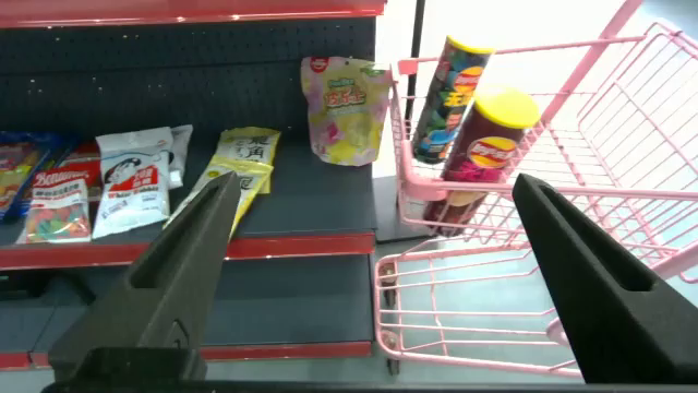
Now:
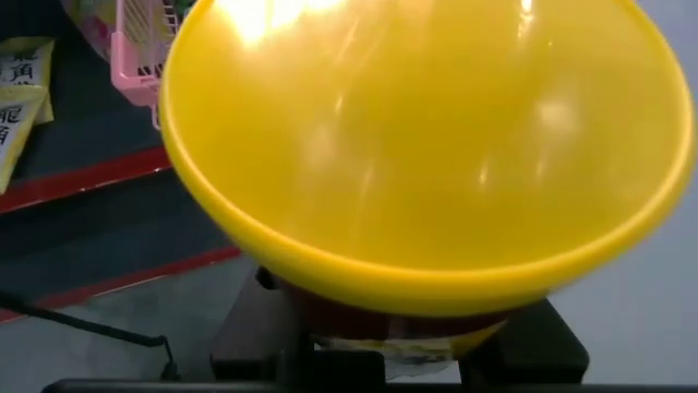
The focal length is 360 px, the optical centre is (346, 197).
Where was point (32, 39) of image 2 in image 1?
[264, 130]
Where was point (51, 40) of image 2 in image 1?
[278, 133]
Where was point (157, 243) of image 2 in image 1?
[278, 323]
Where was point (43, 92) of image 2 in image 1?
[269, 170]
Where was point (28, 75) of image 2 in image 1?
[259, 156]
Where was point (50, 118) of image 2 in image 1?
[268, 191]
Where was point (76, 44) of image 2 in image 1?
[295, 138]
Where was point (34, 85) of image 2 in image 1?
[263, 164]
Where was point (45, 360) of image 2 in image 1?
out of view
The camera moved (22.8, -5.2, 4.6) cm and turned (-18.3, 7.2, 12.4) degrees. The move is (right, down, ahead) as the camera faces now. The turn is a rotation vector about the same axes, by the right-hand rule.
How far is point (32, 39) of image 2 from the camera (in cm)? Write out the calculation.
Match in image 1: (264, 130)
Lens distortion: small
Without the rotation = (264, 130) rotated by (18.3, -7.2, -12.4) degrees = (174, 23)
Disparity in x = 174 - 32 = 142 px
Pixels from centre = 174 - 346 = -172 px
Depth = (focal length * move right - pixels from centre * move ahead) / disparity = (360 * 22.8 - (-172) * 4.6) / 142 = (8208 - (-791.2)) / 142 = 8999.2 / 142 = 63.4 cm
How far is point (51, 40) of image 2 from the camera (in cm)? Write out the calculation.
Match in image 1: (278, 133)
Lens distortion: small
Without the rotation = (278, 133) rotated by (18.3, -7.2, -12.4) degrees = (191, 23)
Disparity in x = 191 - 51 = 140 px
Pixels from centre = 191 - 346 = -155 px
Depth = (focal length * move right - pixels from centre * move ahead) / disparity = (360 * 22.8 - (-155) * 4.6) / 140 = (8208 - (-713)) / 140 = 8921 / 140 = 63.7 cm
